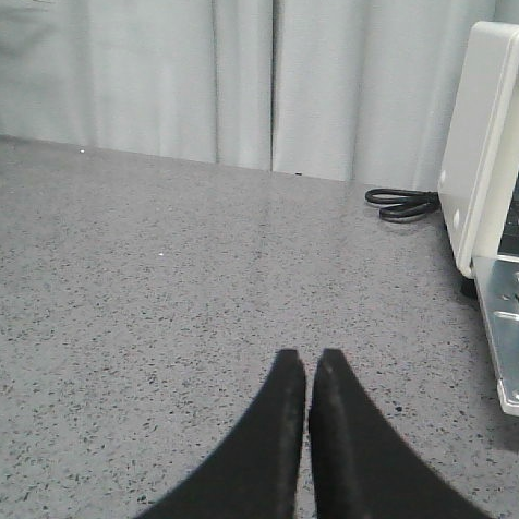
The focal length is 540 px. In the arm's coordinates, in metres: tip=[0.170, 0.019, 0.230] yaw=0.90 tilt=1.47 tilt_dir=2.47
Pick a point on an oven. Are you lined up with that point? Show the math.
Oven: pixel (487, 159)
Where the gripper would land, going straight down: below the picture
Offset right in the picture ≈ 0.127 m
Offset up in the picture ≈ 0.267 m
Picture right, in the arm's axes = (cos(yaw), sin(yaw)) = (cos(0.90), sin(0.90)) = (0.622, 0.783)
Picture up, in the arm's axes = (-sin(yaw), cos(yaw)) = (-0.783, 0.622)
Move = offset right * picture right + offset up * picture up = 0.127 * (0.622, 0.783) + 0.267 * (-0.783, 0.622) = (-0.130, 0.266) m
Goal = tip + move = (0.170, 0.019) + (-0.130, 0.266) = (0.040, 0.285) m
Distance to move = sqrt((-0.130)^2 + 0.266^2) = 0.296 m
Lined up (within 0.02 m)? 0.296 >= 0.02, so no
